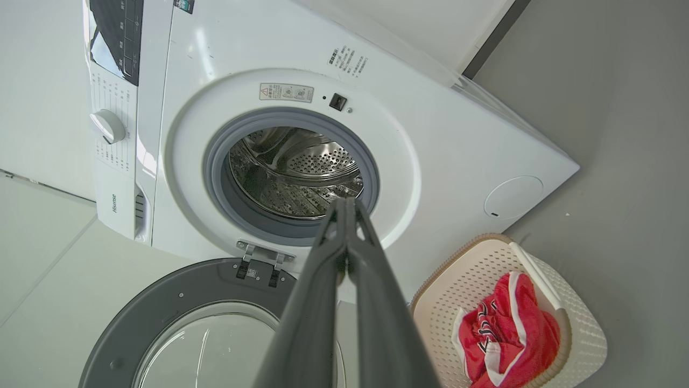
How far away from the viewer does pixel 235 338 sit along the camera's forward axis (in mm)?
523

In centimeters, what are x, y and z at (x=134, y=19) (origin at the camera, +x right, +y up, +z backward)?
(-27.3, 22.7, -33.6)

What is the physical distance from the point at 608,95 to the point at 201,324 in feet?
3.018

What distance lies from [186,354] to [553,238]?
0.743 meters

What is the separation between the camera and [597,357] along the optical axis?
1.148 ft

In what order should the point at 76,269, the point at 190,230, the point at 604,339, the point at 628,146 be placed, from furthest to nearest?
the point at 76,269 → the point at 190,230 → the point at 628,146 → the point at 604,339

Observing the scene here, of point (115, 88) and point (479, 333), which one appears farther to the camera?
point (479, 333)

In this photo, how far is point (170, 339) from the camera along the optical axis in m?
0.486

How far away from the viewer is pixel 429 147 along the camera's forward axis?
446mm

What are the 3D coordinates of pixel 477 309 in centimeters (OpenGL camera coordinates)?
(28.4, -24.5, -54.9)

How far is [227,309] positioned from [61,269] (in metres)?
1.295

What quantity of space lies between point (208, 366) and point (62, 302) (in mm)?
1193

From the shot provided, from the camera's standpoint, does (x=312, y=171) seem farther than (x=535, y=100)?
Yes

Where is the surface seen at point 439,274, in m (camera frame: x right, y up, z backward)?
(0.205, -0.172, -0.558)

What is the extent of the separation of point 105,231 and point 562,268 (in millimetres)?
1845

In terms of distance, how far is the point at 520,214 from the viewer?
21.65 inches

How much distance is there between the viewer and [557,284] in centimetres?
37.8

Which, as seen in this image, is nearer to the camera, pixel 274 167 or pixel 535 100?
pixel 535 100

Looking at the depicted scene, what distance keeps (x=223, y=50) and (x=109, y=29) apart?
6.36 inches

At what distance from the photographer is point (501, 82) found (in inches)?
31.30

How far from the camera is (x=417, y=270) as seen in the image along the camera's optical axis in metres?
0.671

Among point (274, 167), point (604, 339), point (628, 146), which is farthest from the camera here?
point (274, 167)

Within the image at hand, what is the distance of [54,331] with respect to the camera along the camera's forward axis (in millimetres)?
1049
